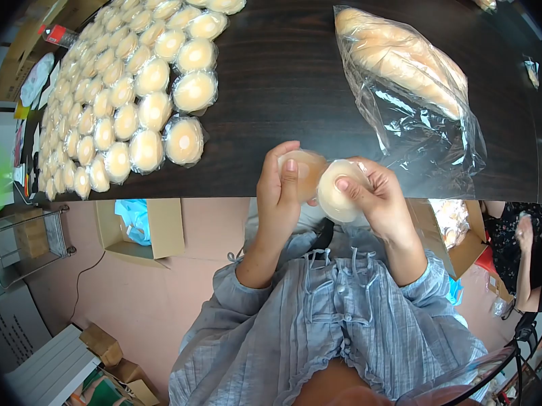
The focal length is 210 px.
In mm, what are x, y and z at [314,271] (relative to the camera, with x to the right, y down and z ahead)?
(63, 100, 289)

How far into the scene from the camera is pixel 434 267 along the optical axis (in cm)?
23.3

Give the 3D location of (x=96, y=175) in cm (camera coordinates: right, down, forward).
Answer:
(-36.9, -6.1, 32.2)

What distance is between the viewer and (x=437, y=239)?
62.8 cm

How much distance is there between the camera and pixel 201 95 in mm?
274

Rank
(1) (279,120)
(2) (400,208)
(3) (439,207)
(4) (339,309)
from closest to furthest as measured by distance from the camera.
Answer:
(2) (400,208)
(4) (339,309)
(1) (279,120)
(3) (439,207)

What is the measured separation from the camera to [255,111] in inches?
11.55

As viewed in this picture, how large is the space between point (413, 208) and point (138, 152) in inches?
35.81

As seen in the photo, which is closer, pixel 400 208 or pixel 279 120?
pixel 400 208

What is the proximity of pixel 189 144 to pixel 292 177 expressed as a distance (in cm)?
16.6

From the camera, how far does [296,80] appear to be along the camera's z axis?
0.915 ft

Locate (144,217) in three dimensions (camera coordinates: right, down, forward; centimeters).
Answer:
(-78.3, 8.9, 111.6)

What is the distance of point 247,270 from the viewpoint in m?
0.28

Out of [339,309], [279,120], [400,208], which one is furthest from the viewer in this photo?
[279,120]

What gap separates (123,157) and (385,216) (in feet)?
1.39

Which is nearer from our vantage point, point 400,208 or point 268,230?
point 400,208

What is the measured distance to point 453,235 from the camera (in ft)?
2.21

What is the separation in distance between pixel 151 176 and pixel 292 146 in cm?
25.0

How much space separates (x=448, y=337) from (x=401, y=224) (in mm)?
165

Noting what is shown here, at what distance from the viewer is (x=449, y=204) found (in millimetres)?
670

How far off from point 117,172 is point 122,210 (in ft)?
3.53

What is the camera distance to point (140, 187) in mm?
329
